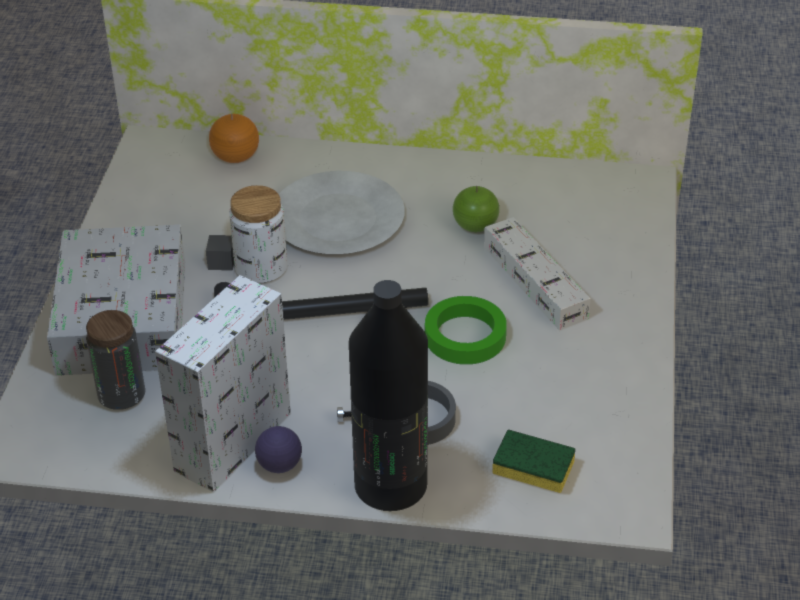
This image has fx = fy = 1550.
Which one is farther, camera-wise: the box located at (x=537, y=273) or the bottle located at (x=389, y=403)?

the box

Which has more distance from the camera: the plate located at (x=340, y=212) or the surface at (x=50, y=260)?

the surface at (x=50, y=260)

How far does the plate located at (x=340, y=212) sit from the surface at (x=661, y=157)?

0.49 m

